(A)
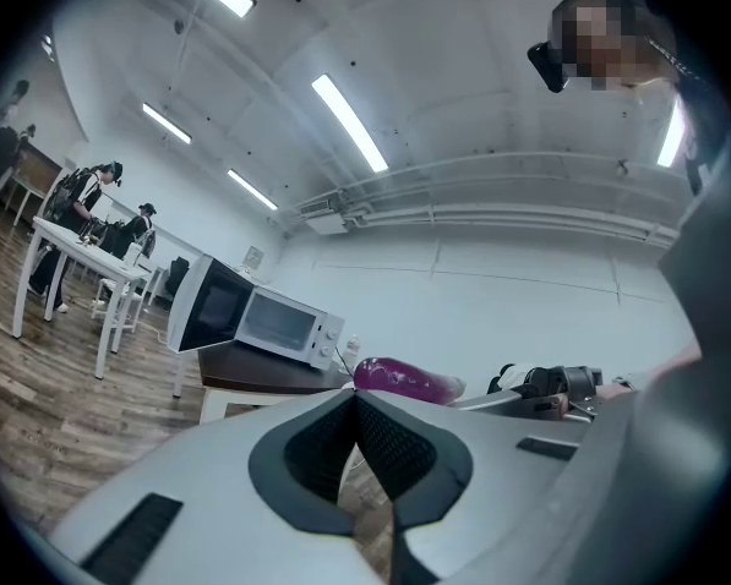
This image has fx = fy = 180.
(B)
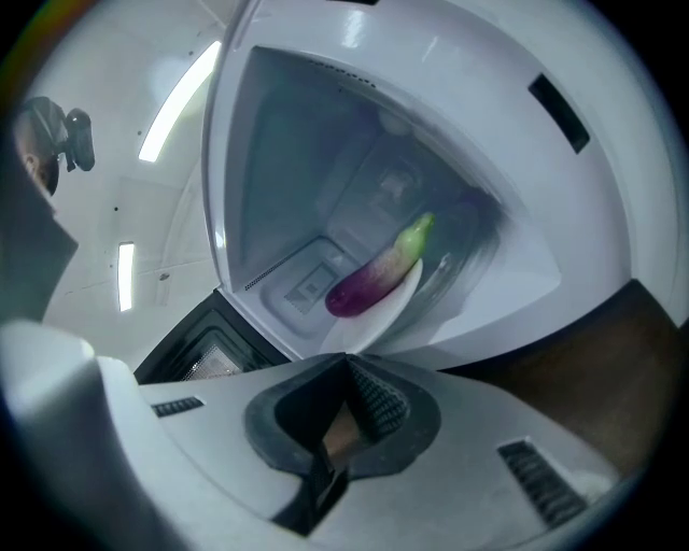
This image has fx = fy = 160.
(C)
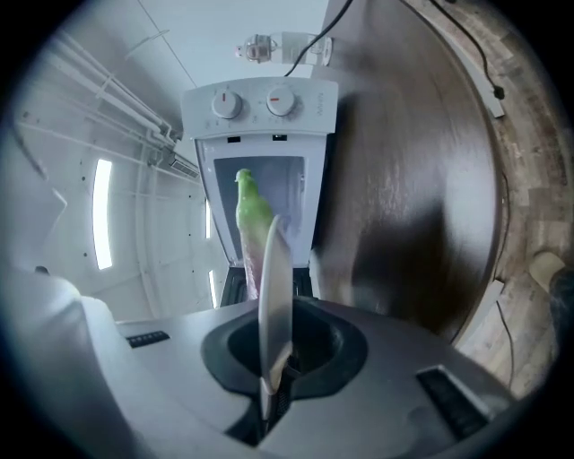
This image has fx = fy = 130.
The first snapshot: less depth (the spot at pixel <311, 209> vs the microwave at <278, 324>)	microwave at <278, 324>
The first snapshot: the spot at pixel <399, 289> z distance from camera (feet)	8.9
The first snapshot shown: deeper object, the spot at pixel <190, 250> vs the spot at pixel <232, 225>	spot at pixel <232, 225>
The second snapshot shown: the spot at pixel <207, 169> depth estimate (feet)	0.3
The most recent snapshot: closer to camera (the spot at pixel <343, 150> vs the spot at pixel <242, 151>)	spot at pixel <343, 150>
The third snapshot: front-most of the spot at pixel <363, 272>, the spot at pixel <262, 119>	spot at pixel <363, 272>
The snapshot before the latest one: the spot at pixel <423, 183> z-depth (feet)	0.8
